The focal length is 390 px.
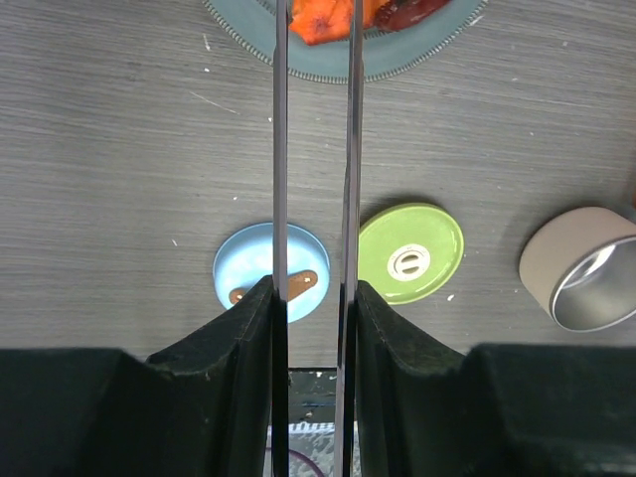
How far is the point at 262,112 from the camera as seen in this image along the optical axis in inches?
11.56

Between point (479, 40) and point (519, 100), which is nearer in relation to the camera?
point (479, 40)

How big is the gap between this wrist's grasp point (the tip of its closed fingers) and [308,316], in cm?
27.6

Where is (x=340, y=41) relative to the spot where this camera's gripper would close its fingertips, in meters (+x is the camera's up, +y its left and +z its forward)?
(0.150, -0.017, 0.110)

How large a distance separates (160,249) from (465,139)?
28.2cm

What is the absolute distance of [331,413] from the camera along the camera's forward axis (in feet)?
1.689

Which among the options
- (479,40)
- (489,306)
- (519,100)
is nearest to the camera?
(479,40)

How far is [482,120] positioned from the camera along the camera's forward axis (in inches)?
12.70

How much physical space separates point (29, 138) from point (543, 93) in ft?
1.306

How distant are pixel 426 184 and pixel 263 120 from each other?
0.503 ft

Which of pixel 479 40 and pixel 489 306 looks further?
pixel 489 306

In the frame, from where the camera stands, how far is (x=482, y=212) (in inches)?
14.74

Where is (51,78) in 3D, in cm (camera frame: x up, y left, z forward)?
(10.9, 18.0, 26.0)

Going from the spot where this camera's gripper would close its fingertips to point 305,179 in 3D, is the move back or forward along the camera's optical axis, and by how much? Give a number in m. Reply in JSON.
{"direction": "forward", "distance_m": 0.179}

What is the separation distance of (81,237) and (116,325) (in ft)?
0.345

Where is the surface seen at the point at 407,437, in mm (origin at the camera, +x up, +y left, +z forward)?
(-32, -14, 63)

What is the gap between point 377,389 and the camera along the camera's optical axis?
0.084m

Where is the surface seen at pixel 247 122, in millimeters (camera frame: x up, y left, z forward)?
(89, 54, 296)

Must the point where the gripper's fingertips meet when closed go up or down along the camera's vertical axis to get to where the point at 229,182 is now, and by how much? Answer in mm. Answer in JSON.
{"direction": "up", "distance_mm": 64}

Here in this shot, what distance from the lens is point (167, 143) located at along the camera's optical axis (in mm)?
295

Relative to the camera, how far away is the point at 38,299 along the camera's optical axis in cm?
35.6

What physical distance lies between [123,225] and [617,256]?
49.1cm

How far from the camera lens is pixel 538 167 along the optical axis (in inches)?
14.01

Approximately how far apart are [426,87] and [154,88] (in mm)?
202

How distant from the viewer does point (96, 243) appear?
33.3cm

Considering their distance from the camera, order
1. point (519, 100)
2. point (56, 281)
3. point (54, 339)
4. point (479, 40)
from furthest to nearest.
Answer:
point (54, 339), point (56, 281), point (519, 100), point (479, 40)

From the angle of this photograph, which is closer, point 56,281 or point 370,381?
point 370,381
